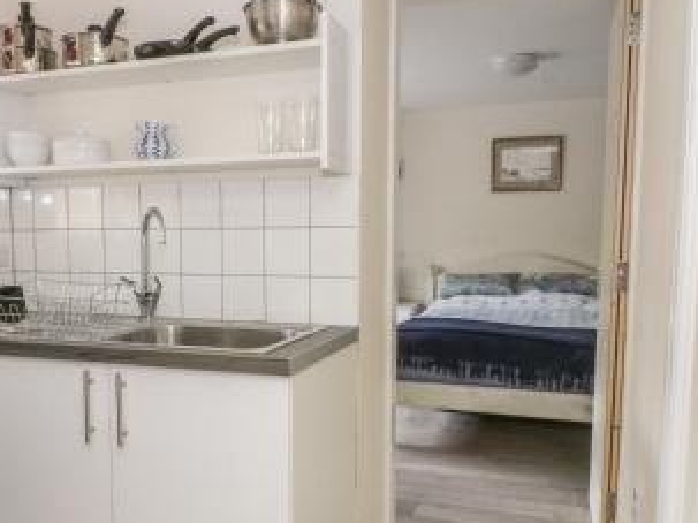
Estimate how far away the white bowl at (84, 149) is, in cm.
240.8
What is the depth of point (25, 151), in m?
2.449
